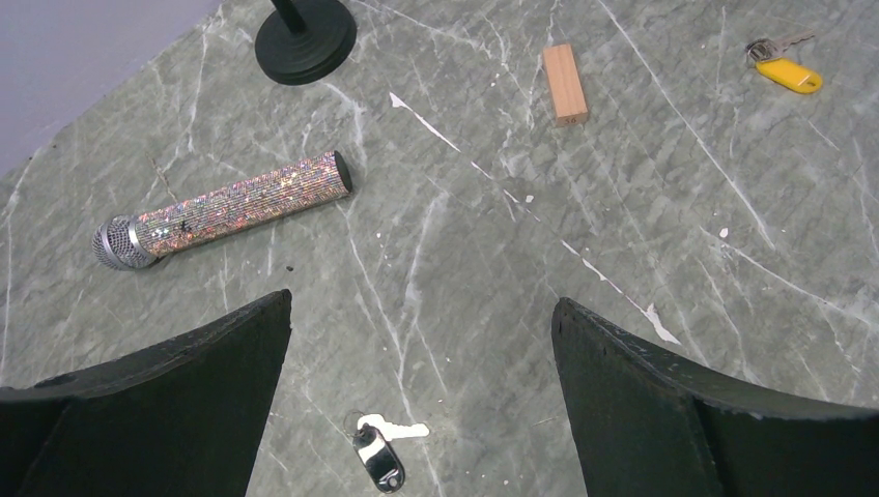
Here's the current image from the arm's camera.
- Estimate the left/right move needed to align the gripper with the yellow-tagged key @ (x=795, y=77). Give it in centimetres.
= 28.4 to the right
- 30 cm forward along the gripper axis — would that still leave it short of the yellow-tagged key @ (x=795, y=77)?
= No.
